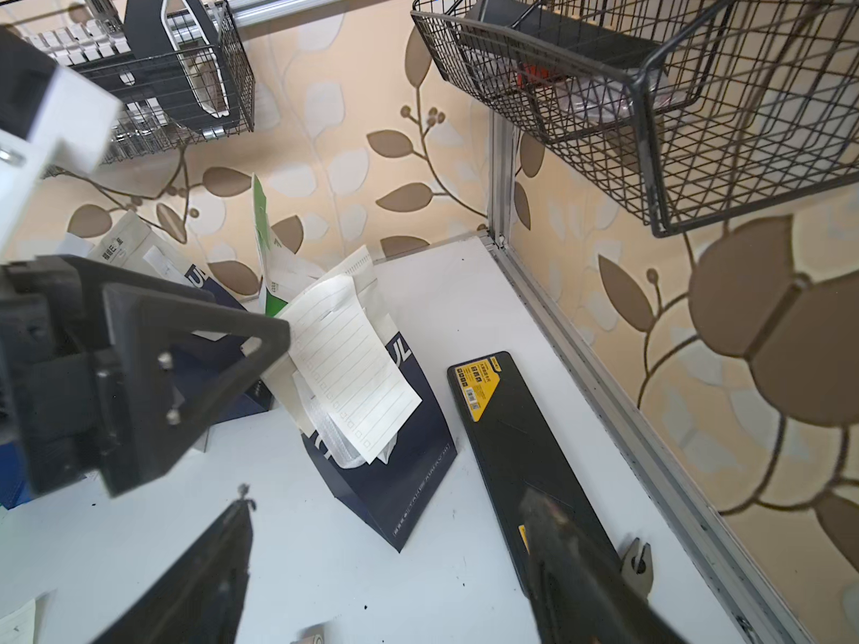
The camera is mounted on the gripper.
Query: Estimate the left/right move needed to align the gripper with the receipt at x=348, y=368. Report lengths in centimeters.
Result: 2.8 centimeters left
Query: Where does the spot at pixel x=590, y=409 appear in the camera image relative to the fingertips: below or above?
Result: Above
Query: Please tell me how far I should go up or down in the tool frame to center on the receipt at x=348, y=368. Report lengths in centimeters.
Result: 7.1 centimeters down
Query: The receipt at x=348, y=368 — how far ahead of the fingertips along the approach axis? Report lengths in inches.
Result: Approximately 6.7 inches
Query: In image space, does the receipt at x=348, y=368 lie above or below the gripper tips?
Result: Above
